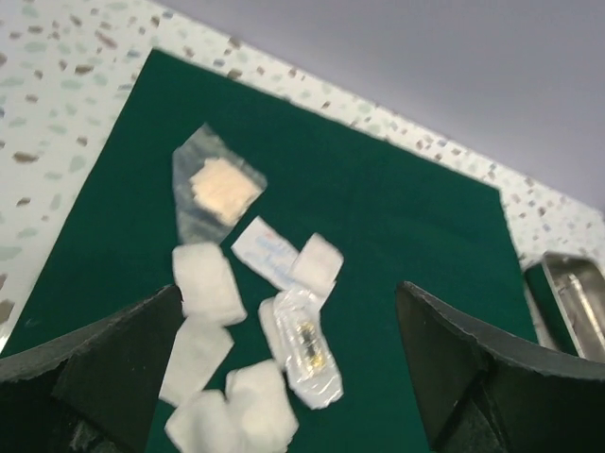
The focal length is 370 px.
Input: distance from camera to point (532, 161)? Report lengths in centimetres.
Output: roughly 69.8 centimetres
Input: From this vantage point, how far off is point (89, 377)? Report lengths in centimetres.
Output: roughly 8.4 centimetres
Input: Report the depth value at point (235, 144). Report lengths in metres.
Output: roughly 0.452 metres
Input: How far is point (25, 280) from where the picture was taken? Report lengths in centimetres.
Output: roughly 29.7 centimetres
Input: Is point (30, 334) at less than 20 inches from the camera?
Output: yes
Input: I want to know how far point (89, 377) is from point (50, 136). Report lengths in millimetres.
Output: roughly 369 millimetres
